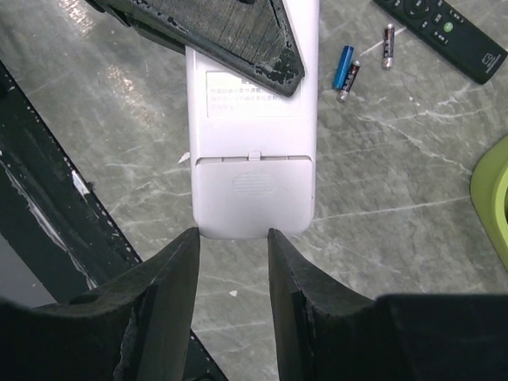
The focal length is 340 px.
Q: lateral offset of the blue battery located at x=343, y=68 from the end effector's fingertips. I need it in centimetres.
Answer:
Best guess: 11 cm to the right.
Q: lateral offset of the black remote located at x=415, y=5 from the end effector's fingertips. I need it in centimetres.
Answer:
Best guess: 17 cm to the right.
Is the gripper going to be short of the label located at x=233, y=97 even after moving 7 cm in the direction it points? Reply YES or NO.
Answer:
NO
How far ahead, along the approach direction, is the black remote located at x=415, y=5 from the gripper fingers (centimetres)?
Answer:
The black remote located at x=415, y=5 is 28 cm ahead.
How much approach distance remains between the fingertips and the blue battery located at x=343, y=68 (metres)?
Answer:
Approx. 0.25 m.
